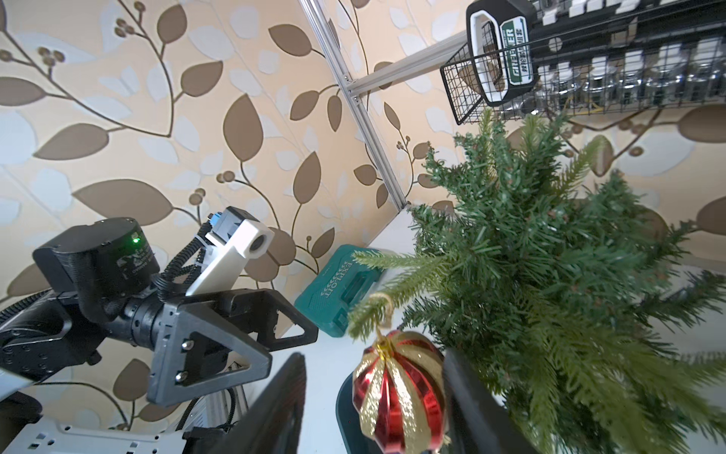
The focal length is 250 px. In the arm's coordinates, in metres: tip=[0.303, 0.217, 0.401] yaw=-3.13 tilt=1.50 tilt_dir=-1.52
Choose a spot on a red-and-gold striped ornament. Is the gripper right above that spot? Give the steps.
Red-and-gold striped ornament: at (399, 388)
Where the gripper would land: (432, 449)
Error right in the picture ≈ -0.007 m
Error up in the picture ≈ 0.019 m
Picture right, in the arm's axes = (cos(yaw), sin(yaw)) = (cos(-3.13), sin(-3.13)) = (-1.000, -0.012)
Picture up, in the arm's axes = (-sin(yaw), cos(yaw)) = (0.012, -1.000)
Move = error right * picture right + error up * picture up = -0.007 * (-1.000, -0.012) + 0.019 * (0.012, -1.000) = (0.007, -0.019) m
New position = tip + move = (0.303, 0.217) + (0.007, -0.019) = (0.310, 0.198) m
Length of the move = sqrt(0.007^2 + (-0.019)^2) = 0.02025 m
Lined up (within 0.02 m)? 0.02025 >= 0.02, so no
